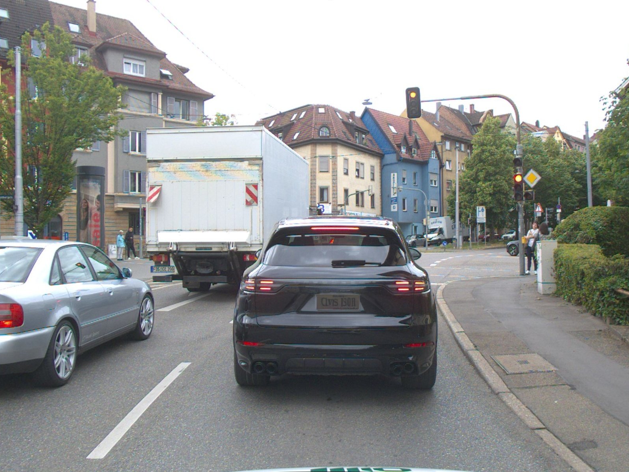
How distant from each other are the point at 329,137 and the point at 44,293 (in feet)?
210

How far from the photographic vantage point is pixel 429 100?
73.7ft

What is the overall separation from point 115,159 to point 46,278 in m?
49.5

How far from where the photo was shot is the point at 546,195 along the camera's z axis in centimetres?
6927

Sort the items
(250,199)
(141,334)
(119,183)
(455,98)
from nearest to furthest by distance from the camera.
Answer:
(141,334) < (250,199) < (455,98) < (119,183)

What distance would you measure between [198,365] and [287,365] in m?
2.09

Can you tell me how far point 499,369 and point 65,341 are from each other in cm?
447

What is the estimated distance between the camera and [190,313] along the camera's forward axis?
11.8m

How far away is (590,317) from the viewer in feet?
31.1

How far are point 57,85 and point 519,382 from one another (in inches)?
1090

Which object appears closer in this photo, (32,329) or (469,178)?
(32,329)

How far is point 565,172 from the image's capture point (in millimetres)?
74422

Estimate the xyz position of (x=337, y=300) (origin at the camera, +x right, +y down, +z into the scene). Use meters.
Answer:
(0.20, 0.53, 5.50)

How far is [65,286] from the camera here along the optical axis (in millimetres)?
6434

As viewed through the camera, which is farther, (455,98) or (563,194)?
(563,194)

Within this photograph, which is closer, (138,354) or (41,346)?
(41,346)

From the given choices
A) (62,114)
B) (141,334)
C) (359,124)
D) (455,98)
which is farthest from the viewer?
(359,124)

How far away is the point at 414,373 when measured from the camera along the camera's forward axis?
564 cm

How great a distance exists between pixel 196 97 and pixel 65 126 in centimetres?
3059

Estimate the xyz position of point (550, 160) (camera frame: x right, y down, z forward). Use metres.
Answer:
(27.92, -8.50, 74.47)

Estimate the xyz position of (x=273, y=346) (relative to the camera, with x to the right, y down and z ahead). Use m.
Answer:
(-0.36, 0.92, 5.57)

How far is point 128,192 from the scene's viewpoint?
53.0 meters

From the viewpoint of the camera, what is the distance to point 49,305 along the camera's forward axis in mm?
5952
